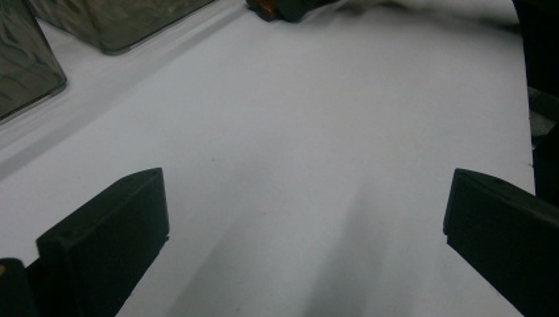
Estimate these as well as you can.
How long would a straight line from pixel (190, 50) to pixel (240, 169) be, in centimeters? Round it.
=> 11cm
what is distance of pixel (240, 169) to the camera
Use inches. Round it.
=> 6in
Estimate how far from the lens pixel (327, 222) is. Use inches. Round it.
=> 5in
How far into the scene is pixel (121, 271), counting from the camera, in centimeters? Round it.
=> 7cm
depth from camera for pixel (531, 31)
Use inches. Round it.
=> 12in
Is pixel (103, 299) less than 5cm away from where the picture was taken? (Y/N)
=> N
